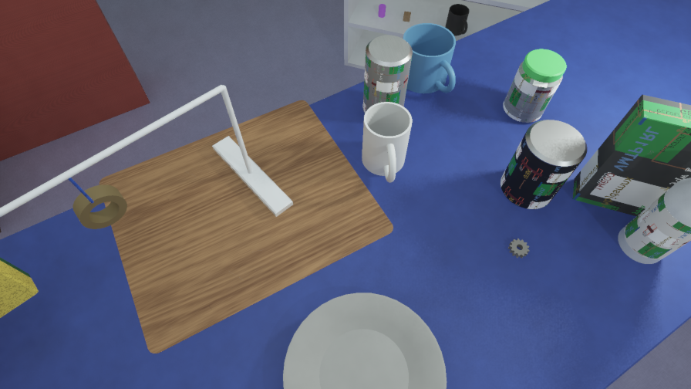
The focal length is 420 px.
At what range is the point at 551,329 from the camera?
1.665 feet

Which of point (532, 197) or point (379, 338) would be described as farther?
point (532, 197)

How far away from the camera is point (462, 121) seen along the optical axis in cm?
68.4

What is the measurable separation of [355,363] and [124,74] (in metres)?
1.668

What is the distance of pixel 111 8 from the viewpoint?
7.350 ft

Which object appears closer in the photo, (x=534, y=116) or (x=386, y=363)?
(x=386, y=363)

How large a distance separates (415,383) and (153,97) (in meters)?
1.822

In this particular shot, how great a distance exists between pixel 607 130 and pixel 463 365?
0.451 meters

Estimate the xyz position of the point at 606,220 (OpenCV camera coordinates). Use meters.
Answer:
(0.362, 0.036, 0.587)

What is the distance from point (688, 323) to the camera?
1.360 meters

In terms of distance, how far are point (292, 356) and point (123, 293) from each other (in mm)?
235

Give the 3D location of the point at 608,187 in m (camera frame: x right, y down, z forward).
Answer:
(0.350, -0.009, 0.563)

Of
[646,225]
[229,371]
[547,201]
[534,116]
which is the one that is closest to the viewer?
[229,371]

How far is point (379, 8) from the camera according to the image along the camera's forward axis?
1.793m

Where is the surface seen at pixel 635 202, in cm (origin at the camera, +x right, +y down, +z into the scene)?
(39.0, 1.1, 56.9)

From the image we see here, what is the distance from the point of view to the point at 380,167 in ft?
2.007

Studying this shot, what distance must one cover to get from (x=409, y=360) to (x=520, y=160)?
285 mm

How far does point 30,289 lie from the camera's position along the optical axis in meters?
0.472

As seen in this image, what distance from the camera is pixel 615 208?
0.590 meters

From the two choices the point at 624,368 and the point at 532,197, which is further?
the point at 532,197

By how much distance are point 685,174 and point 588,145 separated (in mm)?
165

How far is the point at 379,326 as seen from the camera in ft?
1.651

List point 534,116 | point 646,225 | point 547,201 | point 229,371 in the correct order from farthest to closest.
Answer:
point 534,116 → point 547,201 → point 646,225 → point 229,371
